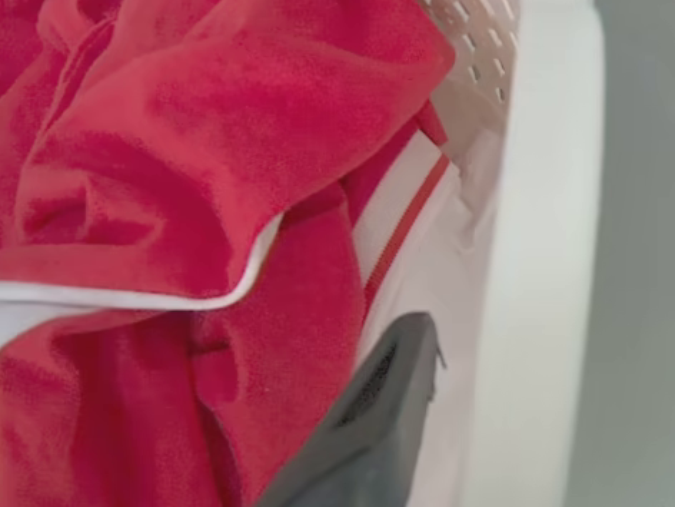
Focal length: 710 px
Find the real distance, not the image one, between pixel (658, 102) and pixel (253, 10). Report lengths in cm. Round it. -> ~13 cm
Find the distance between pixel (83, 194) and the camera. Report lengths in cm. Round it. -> ~17 cm
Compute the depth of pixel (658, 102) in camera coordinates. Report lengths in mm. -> ~209 mm
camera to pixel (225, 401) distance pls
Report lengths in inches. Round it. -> ~7 in
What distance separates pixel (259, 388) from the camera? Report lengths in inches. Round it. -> ~7 in
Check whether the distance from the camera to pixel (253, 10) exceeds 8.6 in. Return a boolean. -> False
